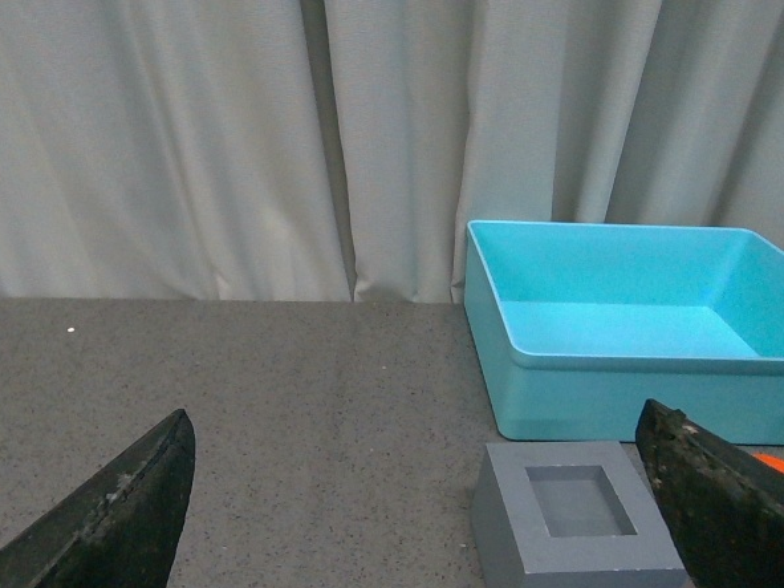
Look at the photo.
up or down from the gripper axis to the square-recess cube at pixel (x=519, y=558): Down.
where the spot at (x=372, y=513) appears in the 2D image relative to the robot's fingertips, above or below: Below.
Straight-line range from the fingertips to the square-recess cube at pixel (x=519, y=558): 221 millimeters.
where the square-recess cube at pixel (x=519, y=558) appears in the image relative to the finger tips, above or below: Below.
